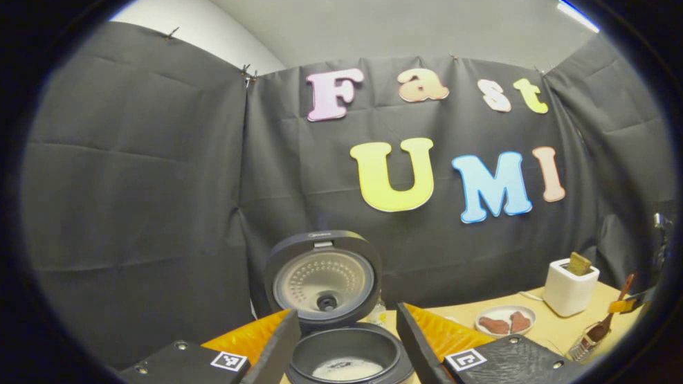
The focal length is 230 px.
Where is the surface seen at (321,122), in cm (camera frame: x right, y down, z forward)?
(-9.8, -37.8, 101.4)

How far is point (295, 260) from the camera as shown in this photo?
38.8cm

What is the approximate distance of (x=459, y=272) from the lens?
0.79 meters

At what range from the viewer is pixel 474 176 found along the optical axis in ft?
2.75

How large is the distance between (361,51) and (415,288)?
11.241 feet

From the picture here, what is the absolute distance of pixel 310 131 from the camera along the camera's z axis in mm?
1012

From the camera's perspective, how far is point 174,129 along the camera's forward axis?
67.6 centimetres

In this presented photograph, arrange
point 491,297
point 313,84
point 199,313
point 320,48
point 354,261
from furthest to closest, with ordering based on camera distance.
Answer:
1. point 320,48
2. point 313,84
3. point 491,297
4. point 199,313
5. point 354,261

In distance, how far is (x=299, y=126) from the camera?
102.9 cm

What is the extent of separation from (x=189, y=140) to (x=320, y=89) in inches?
28.26

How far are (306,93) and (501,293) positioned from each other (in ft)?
4.93

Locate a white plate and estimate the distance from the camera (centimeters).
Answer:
(504, 315), 47.7 centimeters

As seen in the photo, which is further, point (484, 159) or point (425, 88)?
point (425, 88)

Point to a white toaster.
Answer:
(570, 286)

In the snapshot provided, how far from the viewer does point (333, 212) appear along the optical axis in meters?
0.91

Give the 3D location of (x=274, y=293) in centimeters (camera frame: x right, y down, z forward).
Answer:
(-13.6, 22.8, 38.4)

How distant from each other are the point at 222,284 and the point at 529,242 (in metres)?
1.38

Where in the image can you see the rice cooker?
(348, 362)

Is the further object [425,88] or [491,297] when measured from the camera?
[425,88]

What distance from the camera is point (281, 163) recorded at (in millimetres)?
1003
